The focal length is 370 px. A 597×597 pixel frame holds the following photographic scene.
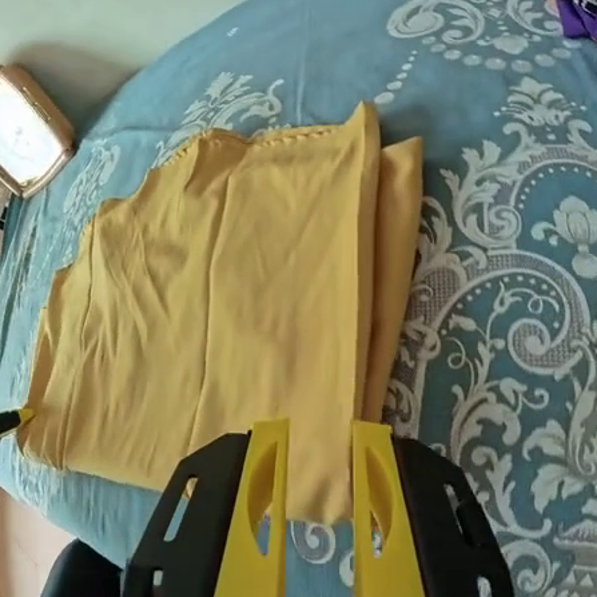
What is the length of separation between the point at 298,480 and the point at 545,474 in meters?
0.182

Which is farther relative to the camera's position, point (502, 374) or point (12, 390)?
point (12, 390)

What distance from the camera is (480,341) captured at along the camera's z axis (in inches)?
9.66

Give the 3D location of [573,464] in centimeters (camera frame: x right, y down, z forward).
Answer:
(17.4, 8.9, 17.8)

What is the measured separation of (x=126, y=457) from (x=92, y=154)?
0.826 m

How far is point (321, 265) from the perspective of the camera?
13.18 inches

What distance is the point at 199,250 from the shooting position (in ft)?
1.485

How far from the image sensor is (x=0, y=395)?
83.1cm

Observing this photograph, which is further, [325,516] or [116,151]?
[116,151]

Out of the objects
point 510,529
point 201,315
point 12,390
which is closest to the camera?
point 510,529

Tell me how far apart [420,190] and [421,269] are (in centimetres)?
6.8

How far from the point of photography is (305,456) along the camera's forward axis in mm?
272

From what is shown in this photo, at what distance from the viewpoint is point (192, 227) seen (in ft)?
1.562

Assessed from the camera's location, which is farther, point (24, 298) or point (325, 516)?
point (24, 298)

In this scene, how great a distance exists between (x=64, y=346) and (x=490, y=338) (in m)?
0.663

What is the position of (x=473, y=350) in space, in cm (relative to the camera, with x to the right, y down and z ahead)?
(12.2, 3.0, 24.6)

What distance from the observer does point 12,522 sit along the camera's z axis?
2174 millimetres

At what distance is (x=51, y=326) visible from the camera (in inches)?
26.15

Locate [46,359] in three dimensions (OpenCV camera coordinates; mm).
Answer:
(-496, 82, 645)

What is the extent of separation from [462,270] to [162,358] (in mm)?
336

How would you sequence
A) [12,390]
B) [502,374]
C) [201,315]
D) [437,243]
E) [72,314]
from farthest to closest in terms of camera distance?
1. [12,390]
2. [72,314]
3. [201,315]
4. [437,243]
5. [502,374]

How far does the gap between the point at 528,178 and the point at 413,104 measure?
15.5 centimetres

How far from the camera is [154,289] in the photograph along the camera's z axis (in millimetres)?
484
